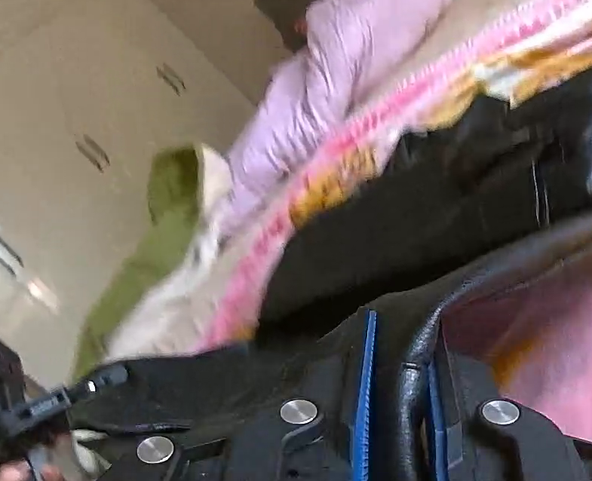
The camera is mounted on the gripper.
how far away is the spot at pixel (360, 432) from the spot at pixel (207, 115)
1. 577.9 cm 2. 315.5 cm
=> 2
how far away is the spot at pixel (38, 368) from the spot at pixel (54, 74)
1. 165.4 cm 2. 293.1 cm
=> 1
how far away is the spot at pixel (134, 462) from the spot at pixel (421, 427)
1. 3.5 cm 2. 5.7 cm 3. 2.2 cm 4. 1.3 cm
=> 2
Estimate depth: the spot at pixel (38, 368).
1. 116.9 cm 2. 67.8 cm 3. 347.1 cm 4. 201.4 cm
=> 4
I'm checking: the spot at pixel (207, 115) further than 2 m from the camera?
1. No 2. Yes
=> 2
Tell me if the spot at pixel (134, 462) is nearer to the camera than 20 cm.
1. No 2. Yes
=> 2
